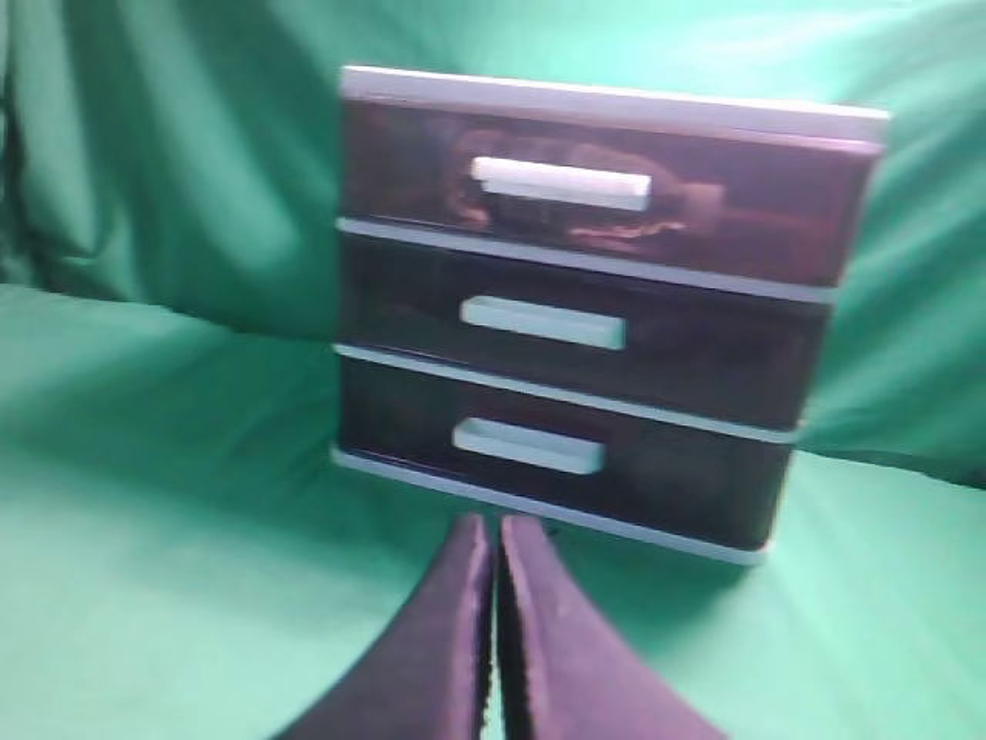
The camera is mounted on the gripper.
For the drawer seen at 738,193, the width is 4 inches.
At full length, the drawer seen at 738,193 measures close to 12 inches.
